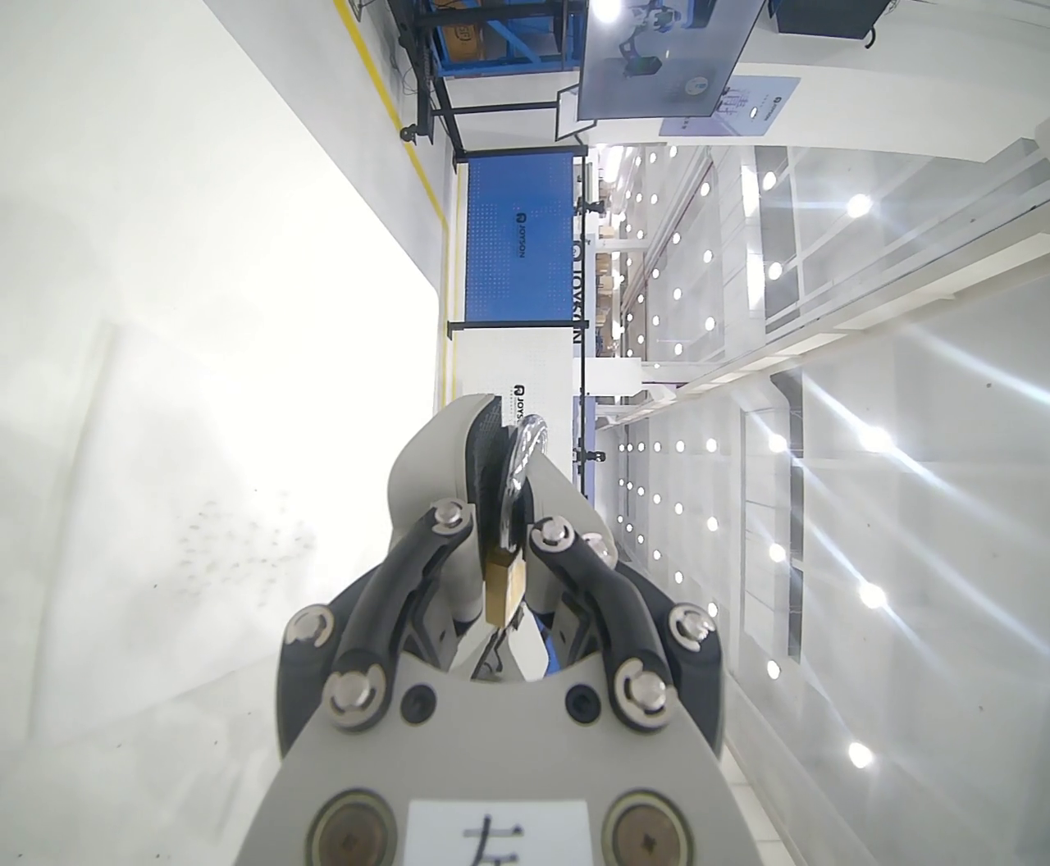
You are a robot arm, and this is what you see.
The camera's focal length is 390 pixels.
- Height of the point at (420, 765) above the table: 0.20m.
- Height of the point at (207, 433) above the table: 0.00m.
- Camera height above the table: 0.22m.
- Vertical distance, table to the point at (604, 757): 0.23m.
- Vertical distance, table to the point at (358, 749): 0.19m.
